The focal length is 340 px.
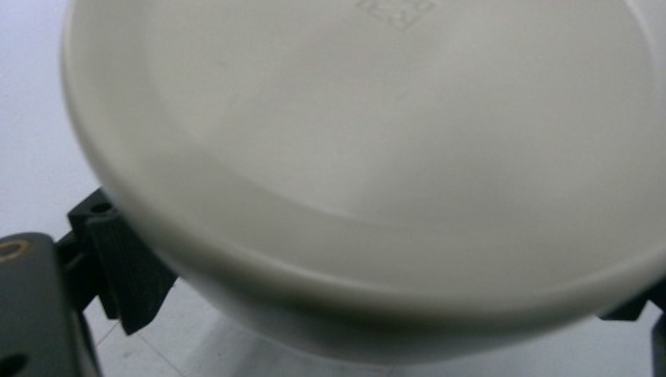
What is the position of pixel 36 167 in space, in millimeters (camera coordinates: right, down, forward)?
(-137, -10, 156)

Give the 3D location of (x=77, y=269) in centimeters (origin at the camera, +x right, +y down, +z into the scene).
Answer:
(-5.2, 1.7, 6.9)

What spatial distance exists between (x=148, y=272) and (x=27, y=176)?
128 mm

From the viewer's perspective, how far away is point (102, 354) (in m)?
0.12

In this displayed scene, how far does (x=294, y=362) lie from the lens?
109 millimetres

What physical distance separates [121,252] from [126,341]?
0.07 meters

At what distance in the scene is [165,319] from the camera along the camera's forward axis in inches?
4.99

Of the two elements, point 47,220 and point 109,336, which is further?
point 47,220

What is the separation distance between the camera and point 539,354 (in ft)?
0.41

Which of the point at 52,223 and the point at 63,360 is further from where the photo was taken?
the point at 52,223

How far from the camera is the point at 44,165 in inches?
6.17

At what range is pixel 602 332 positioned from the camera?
13.0 cm

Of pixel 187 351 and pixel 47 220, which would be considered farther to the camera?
pixel 47 220

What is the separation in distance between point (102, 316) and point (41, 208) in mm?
63

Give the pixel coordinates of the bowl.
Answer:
(377, 157)

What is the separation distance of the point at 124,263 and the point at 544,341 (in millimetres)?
143

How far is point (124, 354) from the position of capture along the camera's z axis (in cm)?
12.0

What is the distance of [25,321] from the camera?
0.05m
